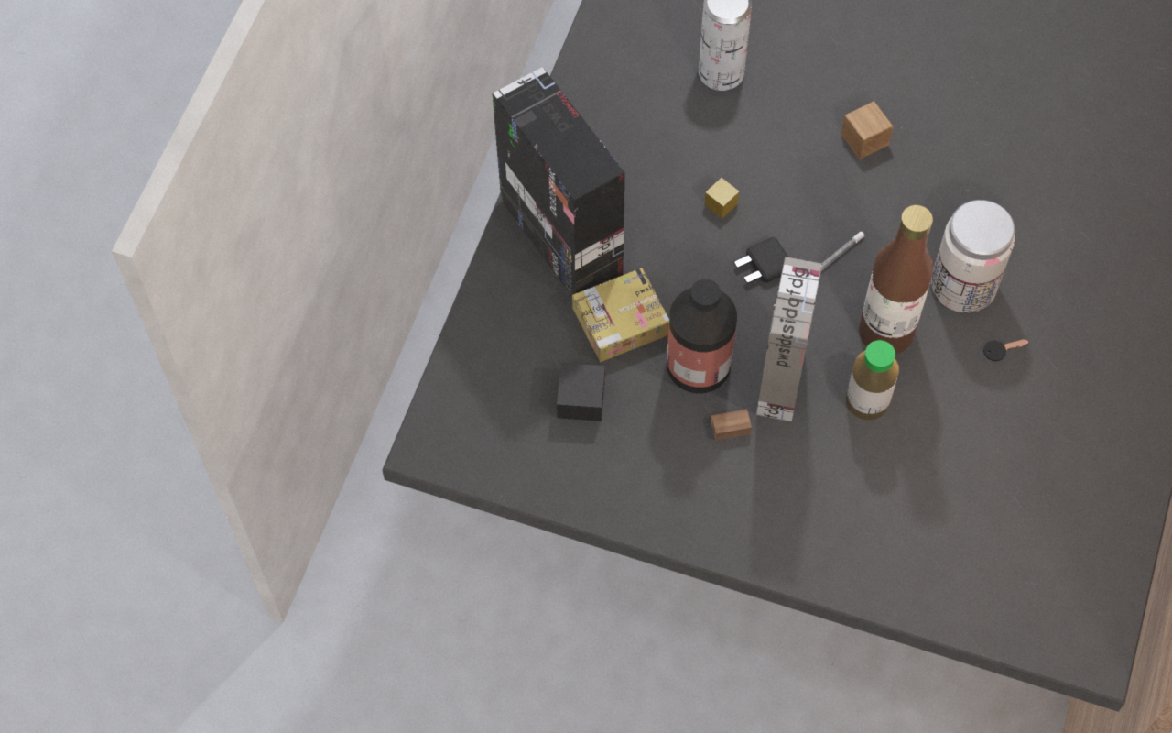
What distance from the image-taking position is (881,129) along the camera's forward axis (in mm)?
2200

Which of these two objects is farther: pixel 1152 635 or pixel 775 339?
pixel 1152 635

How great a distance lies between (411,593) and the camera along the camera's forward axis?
104.45 inches

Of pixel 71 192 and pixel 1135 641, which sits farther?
pixel 71 192

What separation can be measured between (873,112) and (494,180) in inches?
34.43

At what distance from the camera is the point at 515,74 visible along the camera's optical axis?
300.3 cm

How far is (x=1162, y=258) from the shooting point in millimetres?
2167

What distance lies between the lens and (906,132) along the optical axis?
7.368 feet

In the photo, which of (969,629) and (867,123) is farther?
(867,123)

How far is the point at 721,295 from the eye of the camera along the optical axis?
78.91 inches

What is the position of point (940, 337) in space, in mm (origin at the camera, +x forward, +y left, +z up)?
(2124, -383, 31)

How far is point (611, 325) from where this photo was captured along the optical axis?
2098 mm

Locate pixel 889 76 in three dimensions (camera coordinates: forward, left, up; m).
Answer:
(2.282, -0.352, 0.336)

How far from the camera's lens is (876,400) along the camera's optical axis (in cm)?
203.8

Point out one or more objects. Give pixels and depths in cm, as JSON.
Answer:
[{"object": "bottle", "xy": [899, 283], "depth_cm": 198.5}]

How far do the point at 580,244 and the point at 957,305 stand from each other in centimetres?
41.7

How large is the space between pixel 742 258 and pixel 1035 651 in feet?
1.729

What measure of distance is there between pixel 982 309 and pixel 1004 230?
4.85 inches
